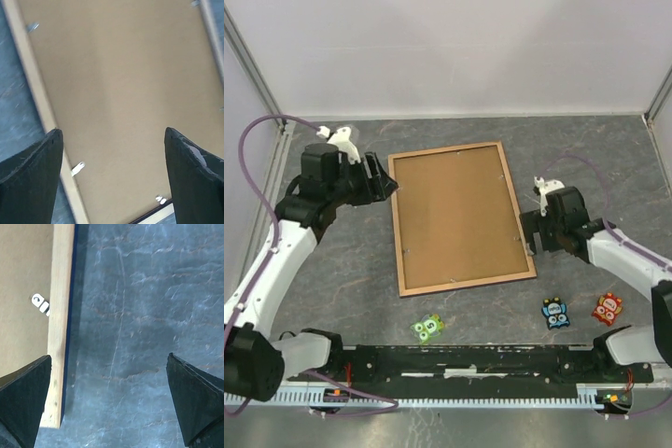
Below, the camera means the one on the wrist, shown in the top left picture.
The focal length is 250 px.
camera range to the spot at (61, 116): 34.6 centimetres
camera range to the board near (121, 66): 38.5 centimetres
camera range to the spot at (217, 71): 46.6 centimetres
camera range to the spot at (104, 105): 37.2 centimetres
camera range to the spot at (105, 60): 37.4 centimetres
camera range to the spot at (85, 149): 35.9 centimetres
